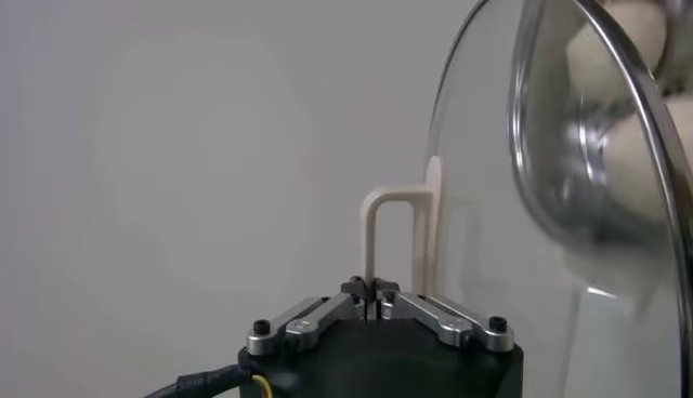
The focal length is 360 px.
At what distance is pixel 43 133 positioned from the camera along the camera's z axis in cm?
57.6

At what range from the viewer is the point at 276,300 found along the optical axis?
584 millimetres

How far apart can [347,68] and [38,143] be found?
0.521 metres

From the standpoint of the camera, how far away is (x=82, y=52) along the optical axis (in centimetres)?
55.6

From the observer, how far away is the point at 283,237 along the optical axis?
57.1cm

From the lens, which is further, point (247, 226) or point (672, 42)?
point (247, 226)

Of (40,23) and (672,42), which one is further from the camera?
(40,23)

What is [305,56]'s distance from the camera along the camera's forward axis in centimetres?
53.5

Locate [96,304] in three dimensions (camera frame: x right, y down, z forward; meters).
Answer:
(-0.433, 0.175, 0.603)

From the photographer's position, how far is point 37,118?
574 mm

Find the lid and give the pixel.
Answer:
[487,249]

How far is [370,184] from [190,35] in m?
0.361

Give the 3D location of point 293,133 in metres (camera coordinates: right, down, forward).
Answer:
(-0.086, -0.106, 0.550)

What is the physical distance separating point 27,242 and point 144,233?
21.1 centimetres

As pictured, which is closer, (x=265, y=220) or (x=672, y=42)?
(x=672, y=42)

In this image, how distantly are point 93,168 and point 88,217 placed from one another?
0.084 m

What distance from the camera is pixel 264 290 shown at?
1.914 ft

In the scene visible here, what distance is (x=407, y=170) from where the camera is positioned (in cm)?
54.7
